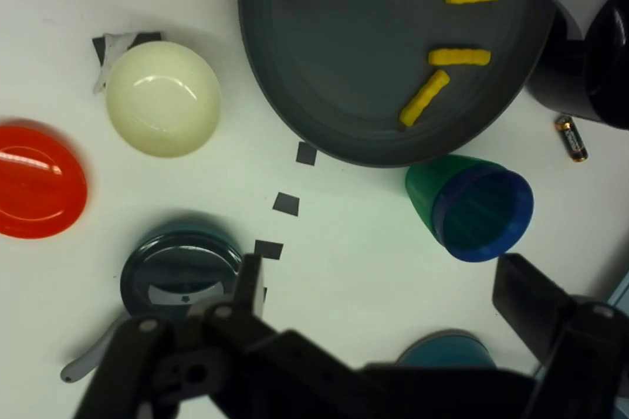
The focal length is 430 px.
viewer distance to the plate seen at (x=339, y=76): 36.4 cm.
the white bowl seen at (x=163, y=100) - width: 8.3 cm.
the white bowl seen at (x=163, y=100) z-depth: 34.0 cm.
